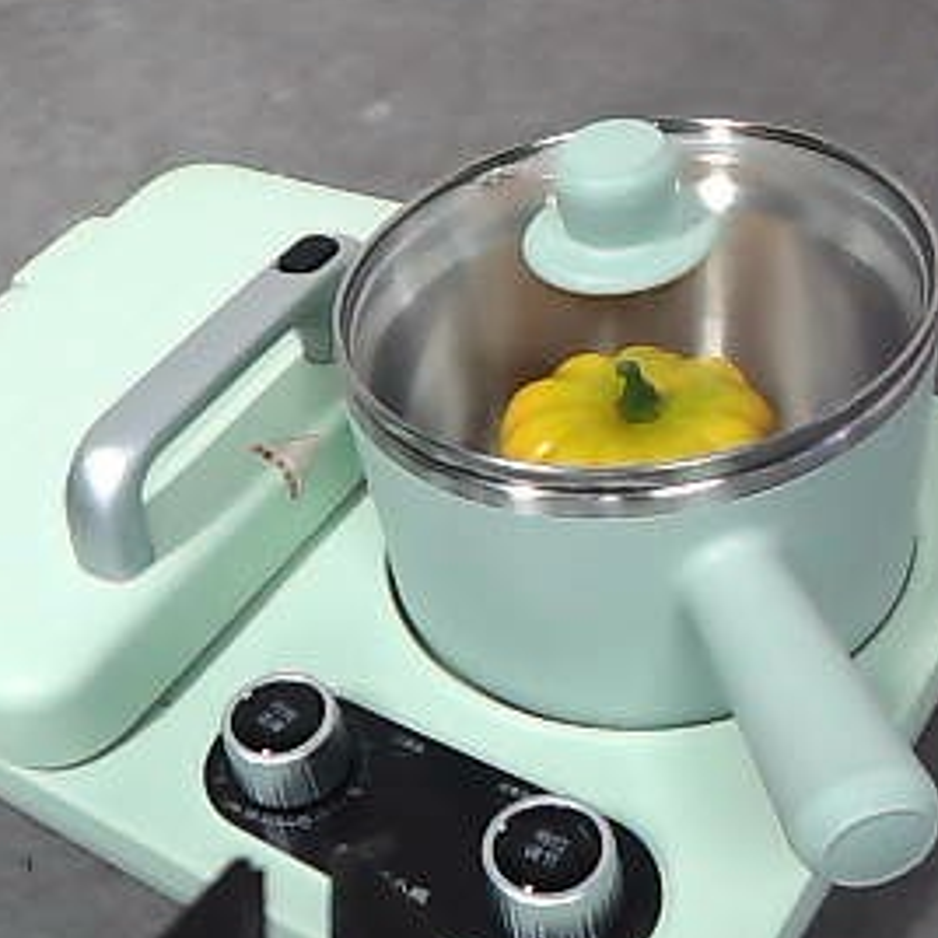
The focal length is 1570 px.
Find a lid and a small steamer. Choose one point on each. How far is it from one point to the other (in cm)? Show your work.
Lid: pixel (645, 260), depth ≈ 39.2 cm
Small steamer: pixel (631, 519), depth ≈ 37.3 cm
Difference across the image ≈ 6.5 cm
Depth difference = 39.2 - 37.3 = 1.9 cm
Straight-line distance = √(difference across the image² + depth difference²) = √(6.5² + 1.9²) = 6.8 cm
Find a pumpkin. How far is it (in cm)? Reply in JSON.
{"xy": [638, 407], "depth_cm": 42.2}
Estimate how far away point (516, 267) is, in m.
0.445
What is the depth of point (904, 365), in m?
0.376
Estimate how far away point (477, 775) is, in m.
0.423
